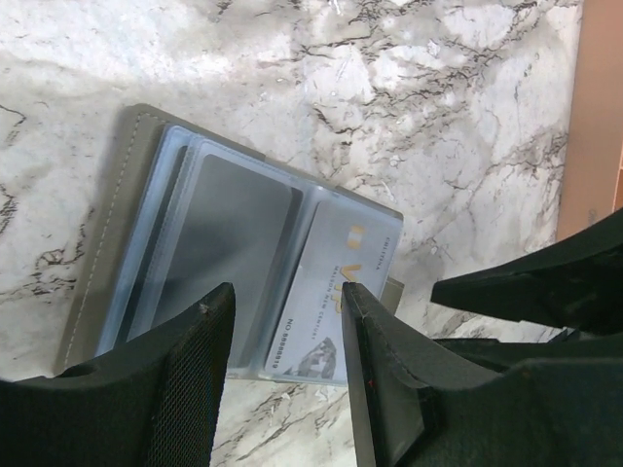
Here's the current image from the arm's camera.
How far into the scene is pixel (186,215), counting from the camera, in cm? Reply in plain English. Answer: 15.9 cm, roughly.
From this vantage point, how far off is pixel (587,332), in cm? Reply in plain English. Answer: Pixel (587,332) sits about 21.6 cm away.
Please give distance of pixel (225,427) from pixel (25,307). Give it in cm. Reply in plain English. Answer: About 10.9 cm apart.
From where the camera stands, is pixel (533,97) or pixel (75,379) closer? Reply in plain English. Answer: Pixel (75,379) is nearer.
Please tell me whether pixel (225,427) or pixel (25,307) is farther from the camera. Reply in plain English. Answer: Looks like pixel (225,427).
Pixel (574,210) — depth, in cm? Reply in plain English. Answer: About 37.5 cm from the camera.
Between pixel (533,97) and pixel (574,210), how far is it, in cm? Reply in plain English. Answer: My estimate is 12.0 cm.
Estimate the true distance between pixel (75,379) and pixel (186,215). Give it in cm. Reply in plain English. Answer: 10.0 cm
